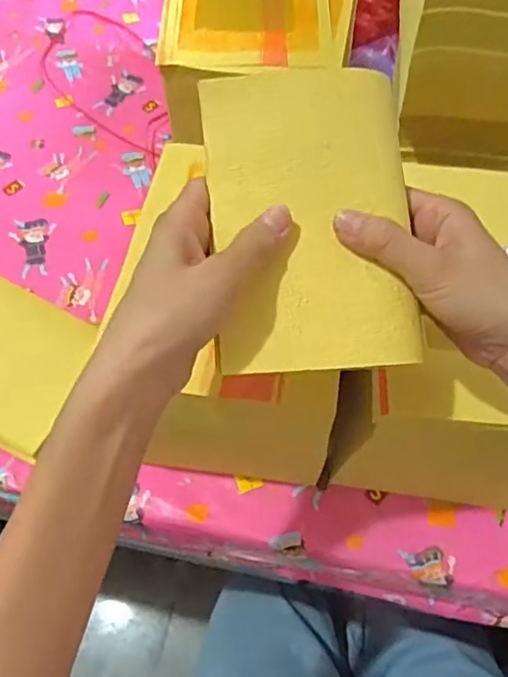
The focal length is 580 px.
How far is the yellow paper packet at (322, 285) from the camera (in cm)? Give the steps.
Edge pixels: (310, 69), (310, 371)
Actual size ≈ 16.1 cm
Size in the image = 371 − 69 = 302 px
Distance from the camera = focal length × actual size / size in the image = 580 × 16.1 / 302 = 30.9 cm
